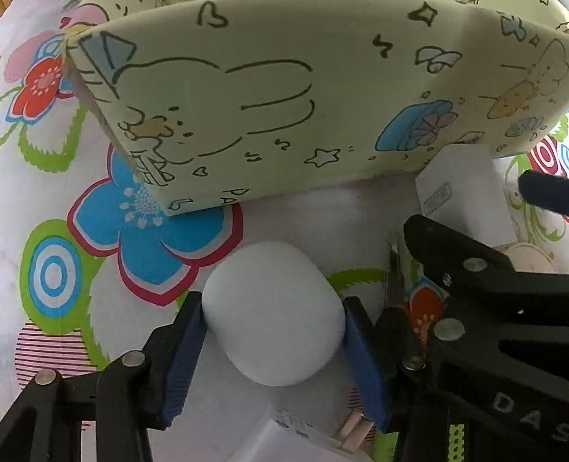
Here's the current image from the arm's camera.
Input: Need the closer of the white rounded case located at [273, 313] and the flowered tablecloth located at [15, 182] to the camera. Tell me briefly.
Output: The white rounded case, by the look of it.
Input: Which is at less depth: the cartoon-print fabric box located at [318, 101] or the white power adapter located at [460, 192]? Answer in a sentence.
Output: The cartoon-print fabric box is closest.
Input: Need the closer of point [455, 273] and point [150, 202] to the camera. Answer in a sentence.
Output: Point [455, 273] is closer.
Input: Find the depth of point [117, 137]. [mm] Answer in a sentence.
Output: The depth is 72 millimeters.
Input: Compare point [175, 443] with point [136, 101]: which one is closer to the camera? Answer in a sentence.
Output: It looks like point [136, 101] is nearer.
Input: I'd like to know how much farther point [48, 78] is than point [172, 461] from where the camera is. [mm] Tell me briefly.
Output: 55 millimeters farther.
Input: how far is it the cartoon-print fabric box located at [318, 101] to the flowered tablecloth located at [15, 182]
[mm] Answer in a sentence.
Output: That's roughly 180 millimeters.
